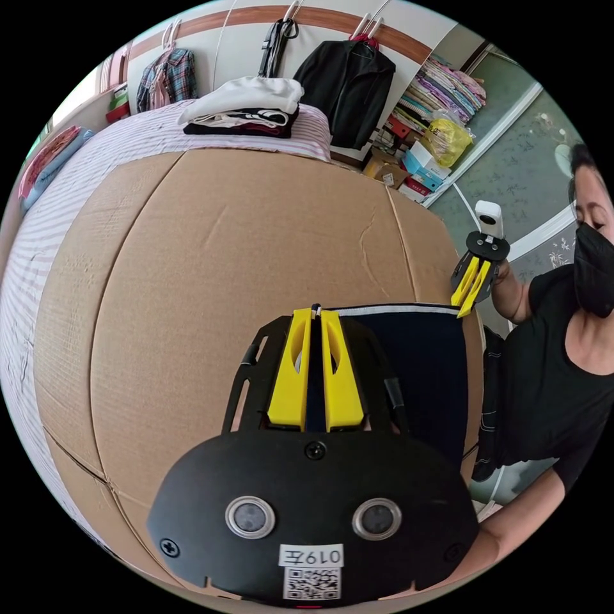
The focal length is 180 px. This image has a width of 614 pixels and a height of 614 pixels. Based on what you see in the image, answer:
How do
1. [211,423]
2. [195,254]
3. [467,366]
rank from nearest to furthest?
[211,423] → [195,254] → [467,366]

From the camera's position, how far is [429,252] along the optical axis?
544 millimetres

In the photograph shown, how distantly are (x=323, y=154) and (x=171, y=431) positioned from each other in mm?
991

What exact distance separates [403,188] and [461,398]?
117.90 inches

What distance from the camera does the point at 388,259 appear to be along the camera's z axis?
461 millimetres

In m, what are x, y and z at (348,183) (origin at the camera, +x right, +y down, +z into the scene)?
(0.128, -0.447, 0.531)

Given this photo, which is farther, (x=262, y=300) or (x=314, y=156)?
(x=314, y=156)

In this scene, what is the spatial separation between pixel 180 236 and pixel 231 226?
5.15 inches

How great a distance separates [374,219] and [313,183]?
0.226m

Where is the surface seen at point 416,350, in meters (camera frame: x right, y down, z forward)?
(0.249, 0.094, 0.382)

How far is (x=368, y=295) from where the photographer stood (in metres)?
0.398

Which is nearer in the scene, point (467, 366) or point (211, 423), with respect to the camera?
point (211, 423)

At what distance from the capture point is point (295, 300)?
1.145ft

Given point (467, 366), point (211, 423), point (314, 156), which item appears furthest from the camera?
point (314, 156)

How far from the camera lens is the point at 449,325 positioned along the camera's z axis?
17.29 inches

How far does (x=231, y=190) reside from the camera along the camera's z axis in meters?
0.409

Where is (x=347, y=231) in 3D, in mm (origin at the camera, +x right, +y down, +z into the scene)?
(97, -216, 452)

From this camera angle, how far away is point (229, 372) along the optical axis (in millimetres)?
283

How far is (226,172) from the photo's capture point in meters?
0.426

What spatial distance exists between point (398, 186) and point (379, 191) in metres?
2.427

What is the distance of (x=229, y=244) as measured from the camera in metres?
0.360

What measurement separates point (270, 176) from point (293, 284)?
1.251 ft
